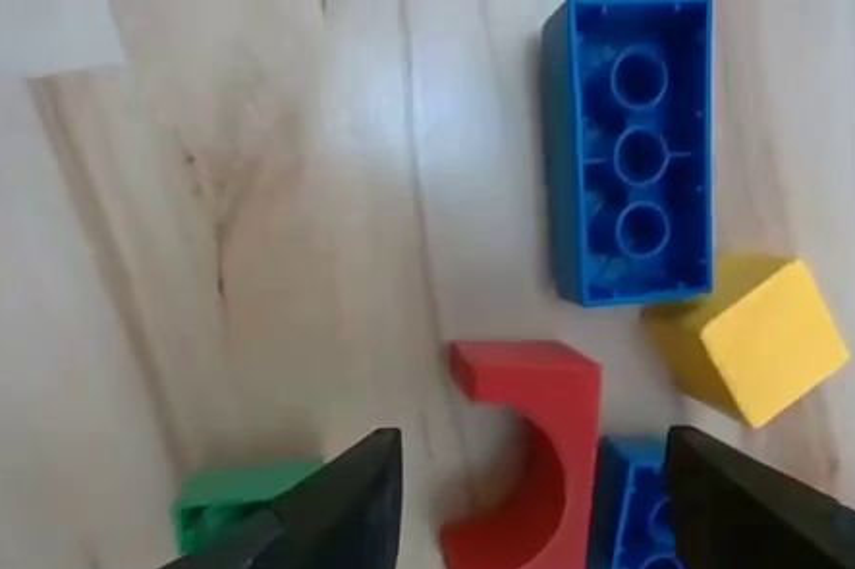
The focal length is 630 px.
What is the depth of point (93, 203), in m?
0.139
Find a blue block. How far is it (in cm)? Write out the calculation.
Location: (624, 47)
Edge pixels: (545, 153), (711, 153)
Span in the image = 711 - 545 = 166 px
Real span ~ 3.7 cm
Distance from the camera = focal length * real span / span in the image = 630 * 3.7 / 166 = 14.0 cm
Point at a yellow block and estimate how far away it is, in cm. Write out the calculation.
Location: (749, 340)
Edge pixels: (716, 290), (794, 400)
Span in the image = sqrt((794 - 716)**2 + (400 - 290)**2) = 135 px
Real span ~ 3.2 cm
Distance from the camera = focal length * real span / span in the image = 630 * 3.2 / 135 = 14.9 cm
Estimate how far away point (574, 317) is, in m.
0.165
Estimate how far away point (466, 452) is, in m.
0.166
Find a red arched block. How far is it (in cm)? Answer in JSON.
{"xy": [518, 548], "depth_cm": 15.1}
